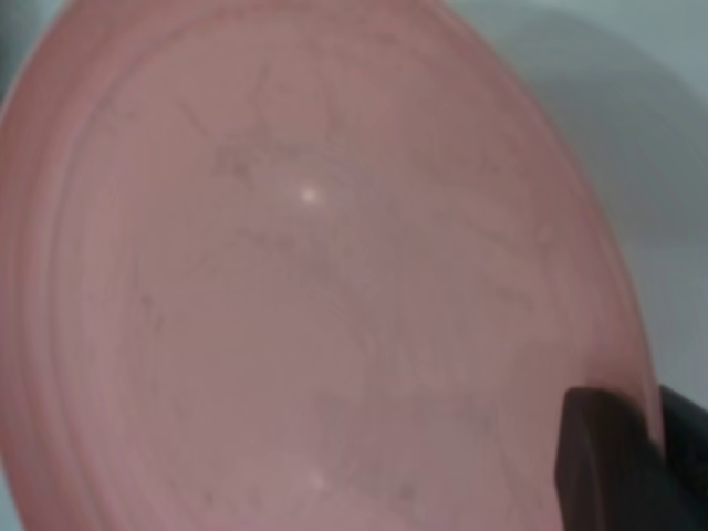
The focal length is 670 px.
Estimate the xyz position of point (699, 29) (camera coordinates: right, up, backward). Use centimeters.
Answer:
(8.7, 6.0, -16.8)

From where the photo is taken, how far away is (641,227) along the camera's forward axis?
181 millimetres

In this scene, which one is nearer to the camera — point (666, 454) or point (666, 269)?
point (666, 454)

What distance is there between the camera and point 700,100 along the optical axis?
169 millimetres

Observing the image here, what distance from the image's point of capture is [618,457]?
10.0 cm

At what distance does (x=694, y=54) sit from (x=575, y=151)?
3.7 cm

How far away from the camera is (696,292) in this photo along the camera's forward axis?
0.173m

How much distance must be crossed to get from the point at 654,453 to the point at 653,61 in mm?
116

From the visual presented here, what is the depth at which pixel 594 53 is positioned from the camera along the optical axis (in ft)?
0.608

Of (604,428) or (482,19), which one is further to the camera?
(482,19)

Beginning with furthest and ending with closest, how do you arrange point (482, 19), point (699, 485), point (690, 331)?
point (482, 19)
point (690, 331)
point (699, 485)

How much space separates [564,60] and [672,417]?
11.6 centimetres

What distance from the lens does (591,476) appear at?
0.104 metres

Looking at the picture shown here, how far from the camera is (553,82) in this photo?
19.3 centimetres

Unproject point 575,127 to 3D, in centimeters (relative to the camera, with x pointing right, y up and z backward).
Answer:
(6.4, 4.0, -19.0)

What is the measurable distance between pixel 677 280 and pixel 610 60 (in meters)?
0.061

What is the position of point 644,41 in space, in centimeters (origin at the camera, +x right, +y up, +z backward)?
(7.7, 6.0, -17.7)

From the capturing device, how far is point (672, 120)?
0.174 metres

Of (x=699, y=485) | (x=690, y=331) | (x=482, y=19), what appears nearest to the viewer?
(x=699, y=485)

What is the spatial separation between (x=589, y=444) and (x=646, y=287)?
86mm

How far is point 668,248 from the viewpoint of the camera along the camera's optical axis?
0.579 feet

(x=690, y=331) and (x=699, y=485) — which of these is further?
(x=690, y=331)
